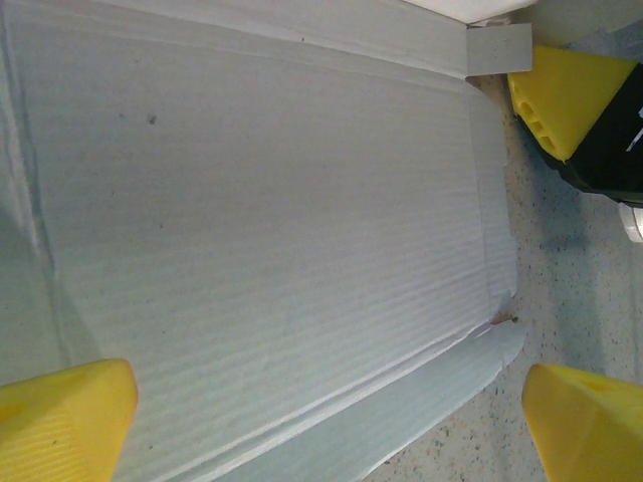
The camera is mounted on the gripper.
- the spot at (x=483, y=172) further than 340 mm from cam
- no
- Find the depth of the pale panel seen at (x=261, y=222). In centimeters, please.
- about 12 cm
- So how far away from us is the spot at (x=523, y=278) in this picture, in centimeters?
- about 24 cm
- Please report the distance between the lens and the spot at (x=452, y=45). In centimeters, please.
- about 19 cm
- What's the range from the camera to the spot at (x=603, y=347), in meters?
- about 0.32 m
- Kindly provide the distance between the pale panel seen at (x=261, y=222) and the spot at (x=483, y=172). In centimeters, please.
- about 14 cm
